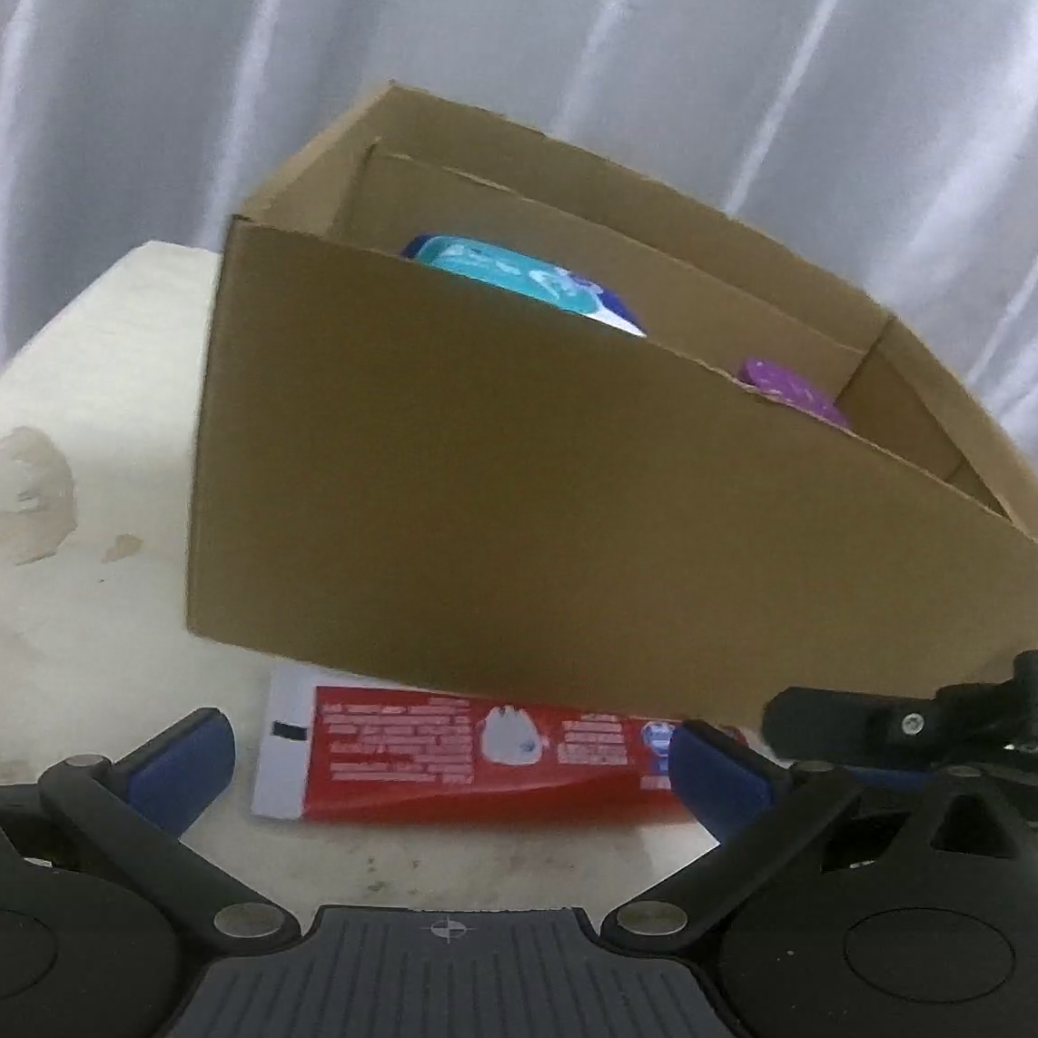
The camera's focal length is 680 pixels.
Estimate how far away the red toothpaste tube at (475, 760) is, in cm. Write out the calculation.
Physical size ≈ 3.0 cm
Edge pixels: (469, 822), (483, 698)
Apparent size = √((483 − 469)² + (822 − 698)²) = 125 px
Distance = focal length × physical size / apparent size = 680 × 3.0 / 125 = 16.3 cm
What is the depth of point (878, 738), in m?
0.131
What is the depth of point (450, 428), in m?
0.112
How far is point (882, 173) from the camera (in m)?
0.357
